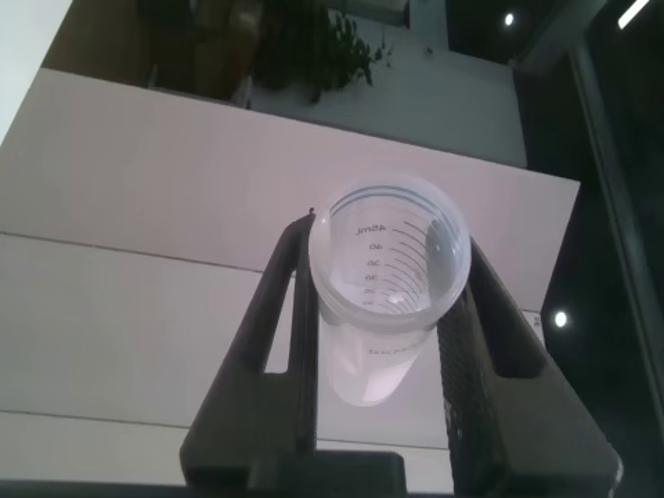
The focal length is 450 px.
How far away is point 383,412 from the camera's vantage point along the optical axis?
1130 mm

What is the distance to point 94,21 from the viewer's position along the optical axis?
2.302m

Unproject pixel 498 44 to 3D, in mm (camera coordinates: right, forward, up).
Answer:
(1534, 4108, 1876)

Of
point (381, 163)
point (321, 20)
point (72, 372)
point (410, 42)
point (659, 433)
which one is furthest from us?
point (410, 42)

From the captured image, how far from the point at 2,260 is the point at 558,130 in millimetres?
3859

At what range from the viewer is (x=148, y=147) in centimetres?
109.6

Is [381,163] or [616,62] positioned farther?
[616,62]

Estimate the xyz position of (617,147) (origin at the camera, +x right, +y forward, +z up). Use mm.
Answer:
(2135, 3312, 760)

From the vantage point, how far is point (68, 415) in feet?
3.108

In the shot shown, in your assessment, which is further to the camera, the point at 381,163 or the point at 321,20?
the point at 321,20

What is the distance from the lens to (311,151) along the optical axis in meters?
1.159

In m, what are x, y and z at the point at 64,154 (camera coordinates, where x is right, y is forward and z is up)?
(-0.637, 1.071, 0.226)

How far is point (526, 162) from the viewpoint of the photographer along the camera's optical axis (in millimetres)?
3828

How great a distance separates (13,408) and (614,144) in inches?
151.65

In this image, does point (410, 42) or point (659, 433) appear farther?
point (410, 42)

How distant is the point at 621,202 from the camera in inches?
121.95

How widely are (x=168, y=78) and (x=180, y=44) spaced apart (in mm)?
259

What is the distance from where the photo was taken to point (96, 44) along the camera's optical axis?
2361 mm

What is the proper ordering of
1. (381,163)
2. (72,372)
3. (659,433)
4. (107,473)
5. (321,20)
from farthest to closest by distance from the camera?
(321,20) > (659,433) > (381,163) > (72,372) > (107,473)

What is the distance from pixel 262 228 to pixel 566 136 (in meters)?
3.295

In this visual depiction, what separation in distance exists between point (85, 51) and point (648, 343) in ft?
11.721

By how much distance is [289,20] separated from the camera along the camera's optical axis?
365.7cm

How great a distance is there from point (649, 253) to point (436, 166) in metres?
2.559
